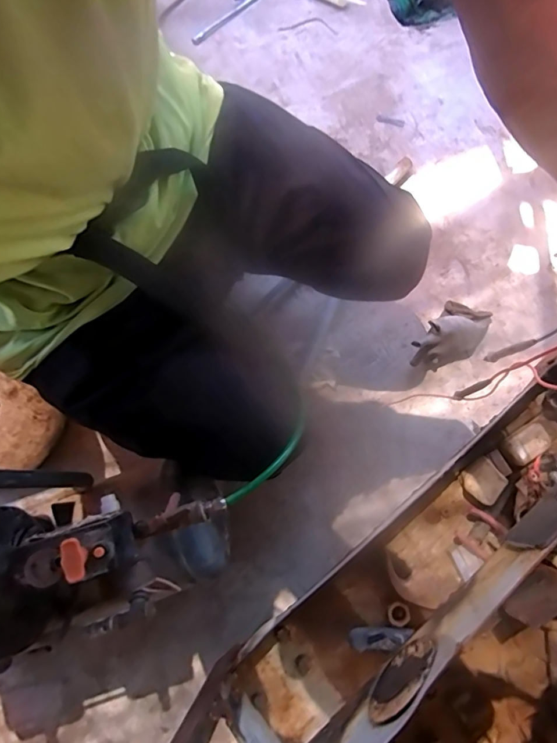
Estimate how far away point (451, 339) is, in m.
0.712
